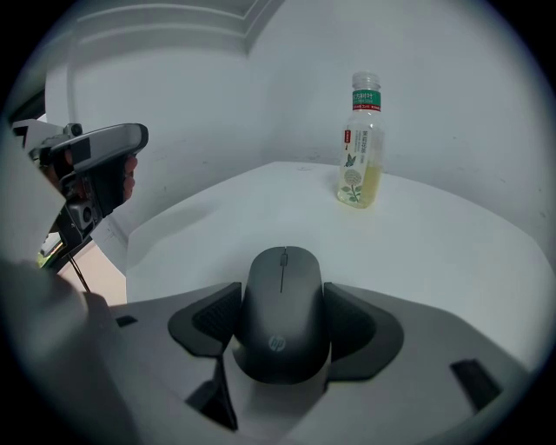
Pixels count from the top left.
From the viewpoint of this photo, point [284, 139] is 26.6in away.
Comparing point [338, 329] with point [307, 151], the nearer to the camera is point [338, 329].
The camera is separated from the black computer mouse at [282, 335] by 2.4in.
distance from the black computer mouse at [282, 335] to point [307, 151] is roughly 28.8in
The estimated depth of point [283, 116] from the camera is 23.6in.
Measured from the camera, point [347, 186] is 7.6in away.
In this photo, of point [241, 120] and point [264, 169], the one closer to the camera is point [264, 169].
